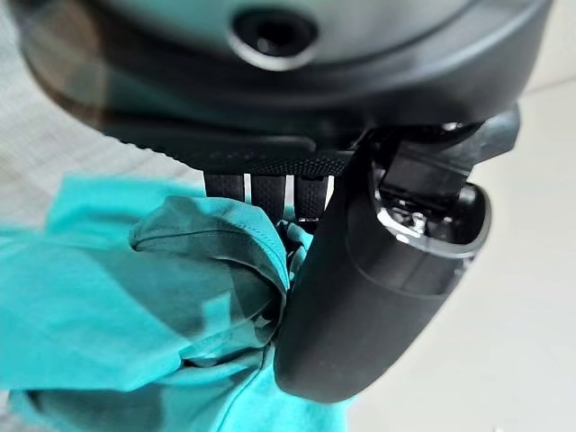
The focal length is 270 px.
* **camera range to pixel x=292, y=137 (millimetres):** 69
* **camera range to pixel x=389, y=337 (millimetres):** 76
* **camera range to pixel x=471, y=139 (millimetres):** 64
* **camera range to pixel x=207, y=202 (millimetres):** 111
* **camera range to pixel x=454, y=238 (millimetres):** 62
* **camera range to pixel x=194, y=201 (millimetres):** 112
